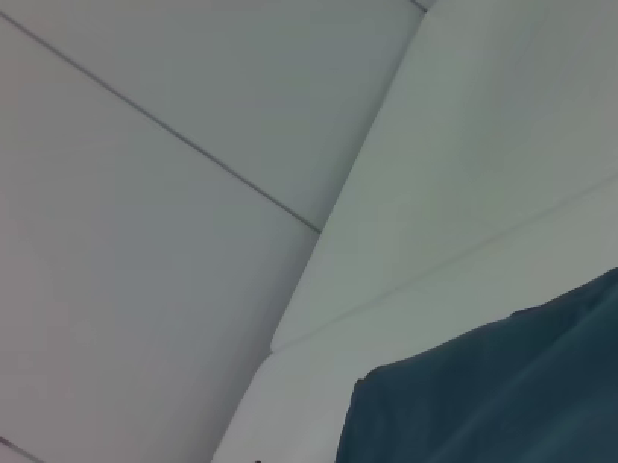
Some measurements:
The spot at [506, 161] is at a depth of 76.3 centimeters.
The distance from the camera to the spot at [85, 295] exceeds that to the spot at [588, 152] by 40.1 centimeters.
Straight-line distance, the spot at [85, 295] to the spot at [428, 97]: 45.9 centimeters.
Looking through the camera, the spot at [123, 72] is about 110.8 centimeters away.
